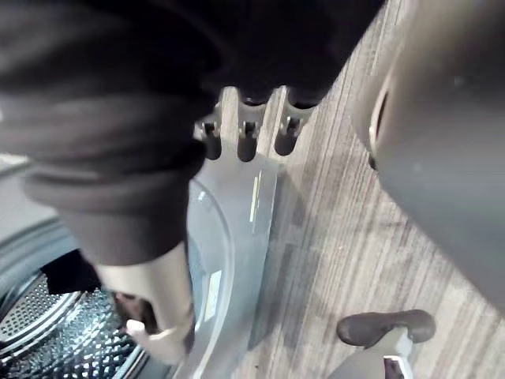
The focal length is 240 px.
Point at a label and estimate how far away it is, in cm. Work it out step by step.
Position in the image: (215, 282)
Endpoints: (209, 319), (216, 272)
Size in pixels = sqrt((216 - 209)^2 + (319 - 272)^2) = 48 px
Real size ≈ 8.8 cm
Depth = focal length * real size / size in pixels = 240 * 8.8 / 48 = 44.0 cm
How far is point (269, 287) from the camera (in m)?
0.649
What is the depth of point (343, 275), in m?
0.549
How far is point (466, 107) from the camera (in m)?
0.074
